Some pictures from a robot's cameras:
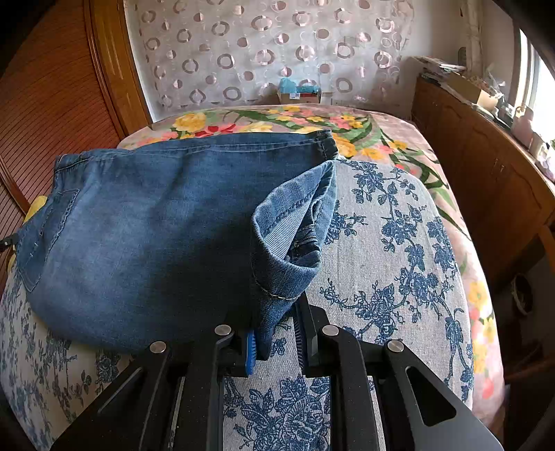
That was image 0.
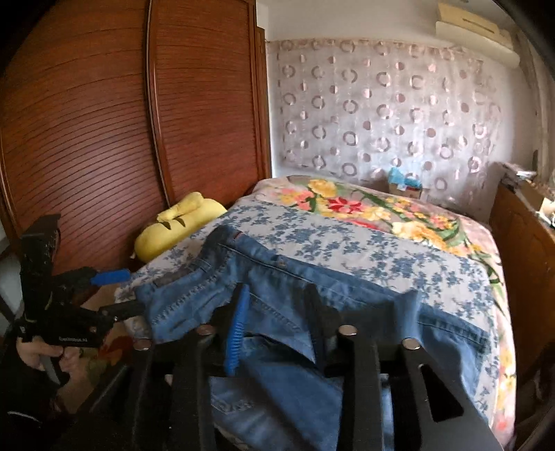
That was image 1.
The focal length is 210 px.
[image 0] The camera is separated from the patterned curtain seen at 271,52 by 47.7in.
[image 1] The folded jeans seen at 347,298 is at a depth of 11.9in.
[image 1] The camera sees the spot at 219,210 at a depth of 32.0in.
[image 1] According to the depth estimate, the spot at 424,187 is 63.8in from the camera.
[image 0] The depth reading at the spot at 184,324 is 5.2in.
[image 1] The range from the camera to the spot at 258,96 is 44.6in.
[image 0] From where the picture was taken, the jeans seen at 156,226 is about 7.1in away.
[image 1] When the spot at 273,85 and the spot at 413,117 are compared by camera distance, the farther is the spot at 273,85.
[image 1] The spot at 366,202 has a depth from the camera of 47.2in.
